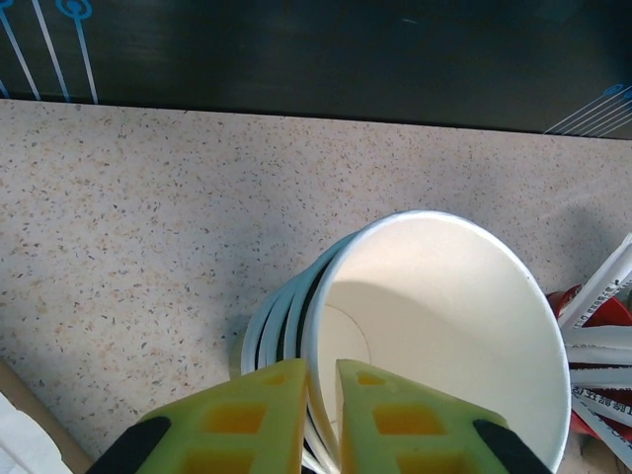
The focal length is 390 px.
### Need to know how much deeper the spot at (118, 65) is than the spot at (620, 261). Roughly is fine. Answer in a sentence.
How much farther the spot at (118, 65) is than the spot at (620, 261) from the camera: 5 cm.

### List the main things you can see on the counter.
Stacked paper cups, white paper-wrapped sticks, a red container

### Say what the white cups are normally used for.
Holding drinks

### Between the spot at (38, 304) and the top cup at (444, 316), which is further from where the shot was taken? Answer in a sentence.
Between the top cup at (444, 316) and the spot at (38, 304), the one lying at greater depth is the spot at (38, 304).

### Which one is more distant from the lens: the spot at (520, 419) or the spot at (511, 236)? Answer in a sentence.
Of the spot at (520, 419) and the spot at (511, 236), the more distant from the viewpoint is the spot at (511, 236).

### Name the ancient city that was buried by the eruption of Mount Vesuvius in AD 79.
Pompeii was buried by the eruption of Mount Vesuvius in AD 79.

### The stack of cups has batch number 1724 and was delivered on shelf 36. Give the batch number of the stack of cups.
The batch number of the stack of cups is 1724.

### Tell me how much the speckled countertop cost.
I can't tell what the countertop cost from the photo.

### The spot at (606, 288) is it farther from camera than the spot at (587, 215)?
Nope

